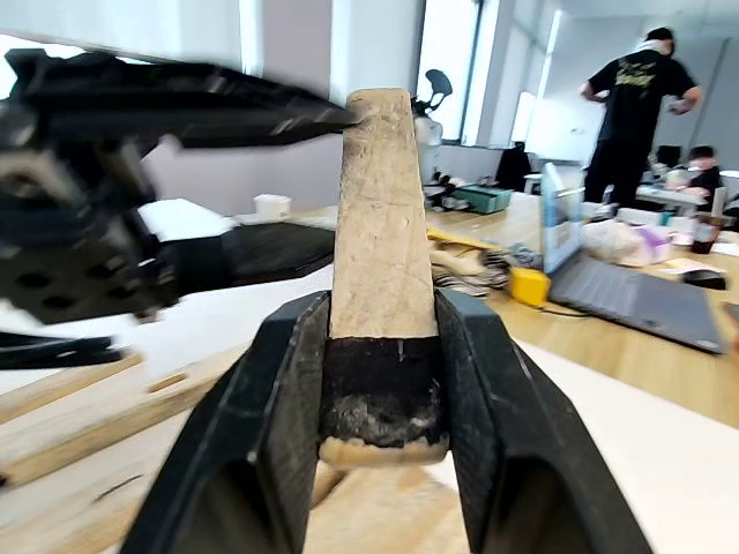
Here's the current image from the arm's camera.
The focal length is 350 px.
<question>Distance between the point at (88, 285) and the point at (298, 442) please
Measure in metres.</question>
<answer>Approximately 0.108 metres.</answer>
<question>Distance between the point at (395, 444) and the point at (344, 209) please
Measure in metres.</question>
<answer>Approximately 0.076 metres.</answer>
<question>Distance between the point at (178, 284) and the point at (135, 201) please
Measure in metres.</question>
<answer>Approximately 0.034 metres.</answer>
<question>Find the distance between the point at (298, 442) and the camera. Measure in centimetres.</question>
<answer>Approximately 6.7 centimetres.</answer>
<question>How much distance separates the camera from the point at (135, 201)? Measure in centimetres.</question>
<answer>Approximately 13.3 centimetres.</answer>
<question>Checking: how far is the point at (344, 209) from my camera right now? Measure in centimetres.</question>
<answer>Approximately 12.0 centimetres.</answer>
